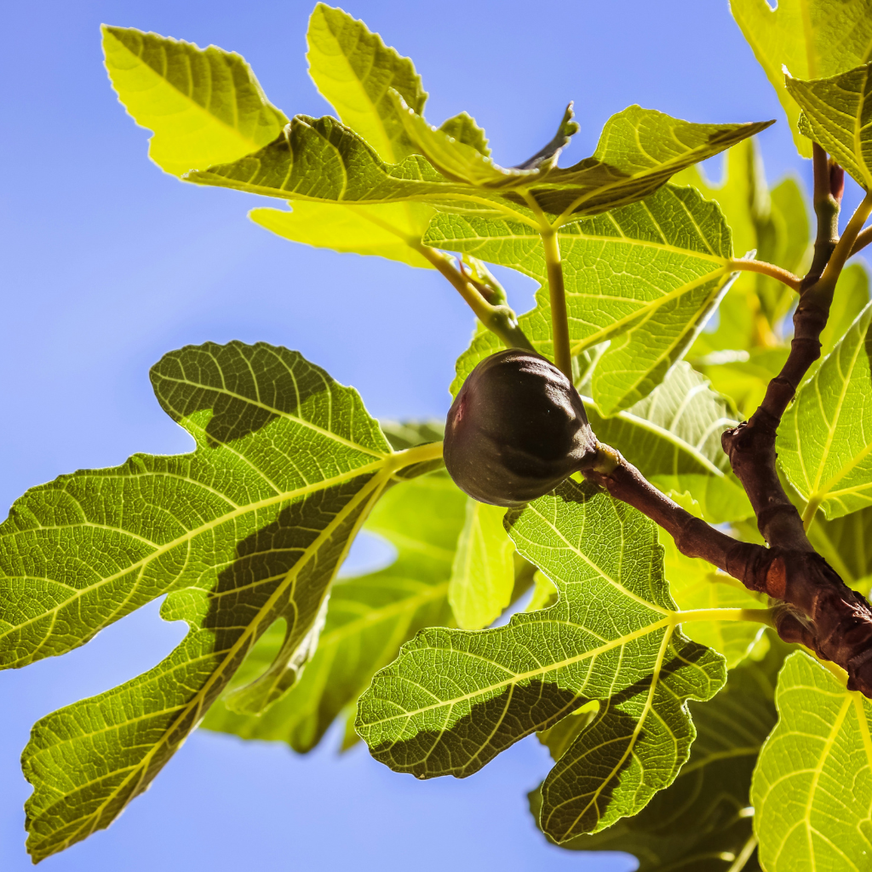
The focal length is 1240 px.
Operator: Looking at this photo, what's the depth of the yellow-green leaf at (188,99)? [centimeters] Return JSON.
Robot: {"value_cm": 39.1}
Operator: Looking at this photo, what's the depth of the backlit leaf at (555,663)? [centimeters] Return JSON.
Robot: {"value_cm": 34.7}
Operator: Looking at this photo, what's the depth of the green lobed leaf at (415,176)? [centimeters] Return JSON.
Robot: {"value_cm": 32.8}
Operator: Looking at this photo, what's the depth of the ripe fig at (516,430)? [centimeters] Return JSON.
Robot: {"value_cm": 31.9}
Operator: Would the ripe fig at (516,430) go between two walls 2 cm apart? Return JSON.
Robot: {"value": false}
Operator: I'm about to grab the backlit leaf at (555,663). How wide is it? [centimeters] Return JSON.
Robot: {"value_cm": 9.4}
